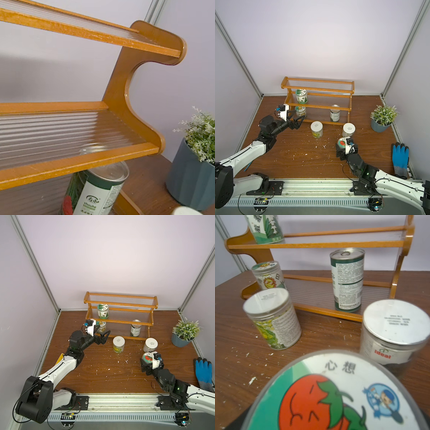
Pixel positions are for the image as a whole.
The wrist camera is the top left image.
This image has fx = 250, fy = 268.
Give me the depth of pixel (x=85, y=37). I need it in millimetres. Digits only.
254
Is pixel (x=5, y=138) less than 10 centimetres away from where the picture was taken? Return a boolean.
false
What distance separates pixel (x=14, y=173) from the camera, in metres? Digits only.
0.238
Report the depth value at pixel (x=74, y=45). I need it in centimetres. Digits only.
64.9
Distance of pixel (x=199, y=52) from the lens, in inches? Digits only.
29.4
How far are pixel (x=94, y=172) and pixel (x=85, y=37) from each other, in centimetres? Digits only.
16.4
